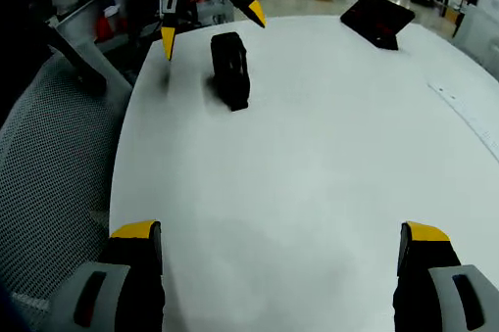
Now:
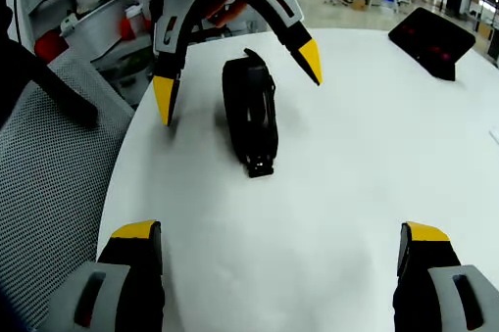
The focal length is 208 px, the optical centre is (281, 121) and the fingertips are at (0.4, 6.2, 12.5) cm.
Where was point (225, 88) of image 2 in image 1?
[213, 49]
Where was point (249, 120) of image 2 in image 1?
[231, 68]
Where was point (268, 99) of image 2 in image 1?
[242, 56]
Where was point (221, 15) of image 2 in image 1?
out of view
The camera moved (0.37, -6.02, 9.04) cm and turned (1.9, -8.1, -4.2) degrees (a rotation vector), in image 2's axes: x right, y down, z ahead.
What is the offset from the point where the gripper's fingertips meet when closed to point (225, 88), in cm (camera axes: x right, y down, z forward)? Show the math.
Match in image 1: (213, 49)
Lens distortion: too large to triangulate
Estimated depth ≈ 18.8 cm
Right of the camera ≈ -5.2 cm
Down from the camera ≈ -3.1 cm
From the fingertips = (right, down, depth) - fingertips = (-5.2, -3.1, 18.8) - (0.4, 6.2, 12.5) = (-5.6, -9.3, 6.3) cm
Between the fingers? no
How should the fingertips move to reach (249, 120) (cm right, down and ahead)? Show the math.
Match in image 1: (231, 68)
Lens distortion: too large to triangulate
Estimated depth ≈ 18.2 cm
Right of the camera = (x - centre x) × depth / focal length = (249 - 281) × 18.2 / 208 = -2.8 cm
Down from the camera = (y - centre y) × depth / focal length = (120 - 121) × 18.2 / 208 = -0.1 cm
From the fingertips = (right, down, depth) - fingertips = (-2.8, -0.1, 18.2) - (0.4, 6.2, 12.5) = (-3.2, -6.3, 5.7) cm
Between the fingers? no
